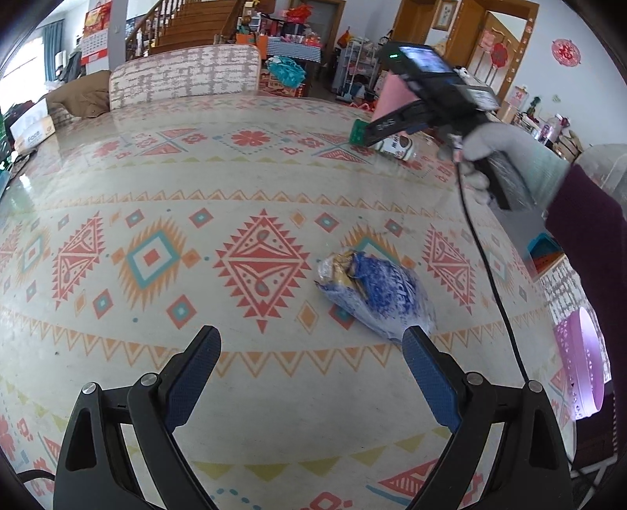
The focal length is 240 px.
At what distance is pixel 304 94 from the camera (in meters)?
2.423

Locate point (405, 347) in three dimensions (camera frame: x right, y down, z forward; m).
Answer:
(0.047, 0.044, 0.110)

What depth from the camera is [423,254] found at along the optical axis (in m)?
0.224

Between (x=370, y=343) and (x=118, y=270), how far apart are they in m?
0.204

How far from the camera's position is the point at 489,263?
0.791 ft

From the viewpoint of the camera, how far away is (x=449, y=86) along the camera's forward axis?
14.5 cm

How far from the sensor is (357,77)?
286.5 centimetres

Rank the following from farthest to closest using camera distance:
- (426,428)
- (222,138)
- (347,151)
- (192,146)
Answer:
(347,151) → (222,138) → (192,146) → (426,428)

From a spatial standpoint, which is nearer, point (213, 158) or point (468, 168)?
point (468, 168)

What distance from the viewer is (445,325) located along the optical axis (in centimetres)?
17.8

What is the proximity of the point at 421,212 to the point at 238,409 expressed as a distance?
0.891 ft

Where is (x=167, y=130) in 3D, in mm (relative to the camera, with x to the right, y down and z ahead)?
(-232, -208, 293)

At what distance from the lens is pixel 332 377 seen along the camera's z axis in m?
0.140

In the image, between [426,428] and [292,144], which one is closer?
[426,428]

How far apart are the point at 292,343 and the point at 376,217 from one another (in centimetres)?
15.5

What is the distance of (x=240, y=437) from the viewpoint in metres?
0.107

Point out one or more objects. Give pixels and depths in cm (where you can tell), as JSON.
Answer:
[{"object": "pink basket", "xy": [580, 361]}, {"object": "tissue box", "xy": [33, 132]}, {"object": "patterned table", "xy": [157, 188], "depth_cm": 21.1}]

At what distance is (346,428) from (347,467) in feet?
0.089
